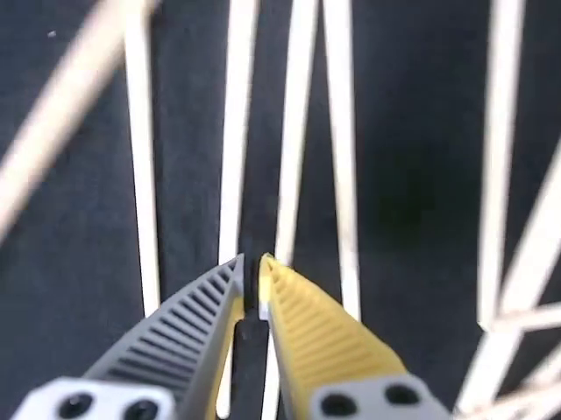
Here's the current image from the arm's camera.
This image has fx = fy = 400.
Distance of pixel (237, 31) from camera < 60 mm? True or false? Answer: false
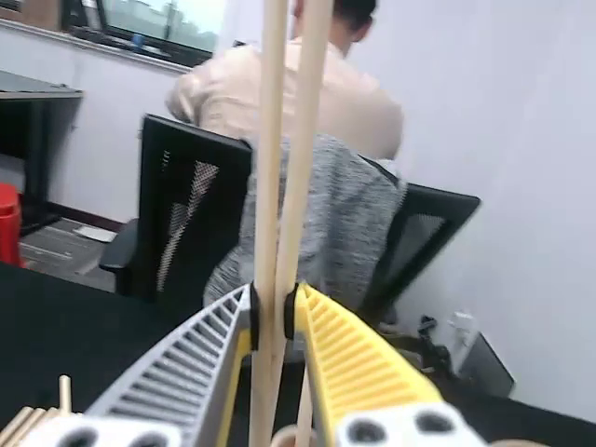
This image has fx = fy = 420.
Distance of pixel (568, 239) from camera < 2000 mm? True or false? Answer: true
